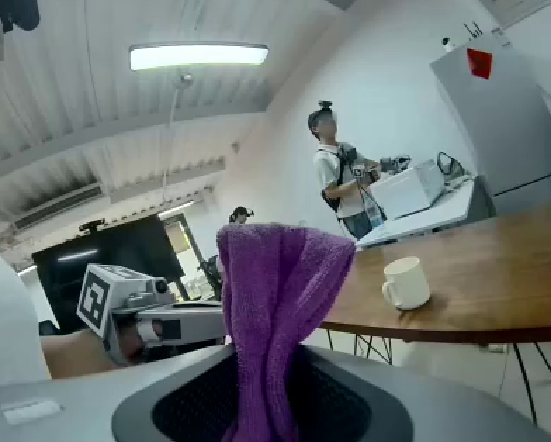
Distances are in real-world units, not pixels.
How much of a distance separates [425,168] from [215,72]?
246.5 centimetres

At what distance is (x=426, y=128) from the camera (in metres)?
1.67

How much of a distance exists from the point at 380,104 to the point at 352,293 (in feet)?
6.89

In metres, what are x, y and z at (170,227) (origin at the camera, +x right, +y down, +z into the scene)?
(-2.505, 0.118, 4.777)

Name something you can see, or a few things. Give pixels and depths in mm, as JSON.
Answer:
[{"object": "mug", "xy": [404, 283], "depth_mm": 407}]

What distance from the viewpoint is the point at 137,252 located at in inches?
73.18

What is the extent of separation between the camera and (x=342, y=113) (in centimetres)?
232.6

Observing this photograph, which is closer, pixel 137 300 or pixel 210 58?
pixel 137 300

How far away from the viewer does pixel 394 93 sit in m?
1.79

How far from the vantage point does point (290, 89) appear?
2800 millimetres

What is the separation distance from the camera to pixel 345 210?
1691 millimetres

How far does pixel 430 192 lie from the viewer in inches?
46.51

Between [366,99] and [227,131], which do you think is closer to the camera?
[366,99]

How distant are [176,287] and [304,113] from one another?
189.74 inches

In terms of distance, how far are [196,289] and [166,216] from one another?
1920 mm

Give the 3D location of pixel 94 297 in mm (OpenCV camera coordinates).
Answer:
(-197, 79, 179)

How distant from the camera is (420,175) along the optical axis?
1.16 meters
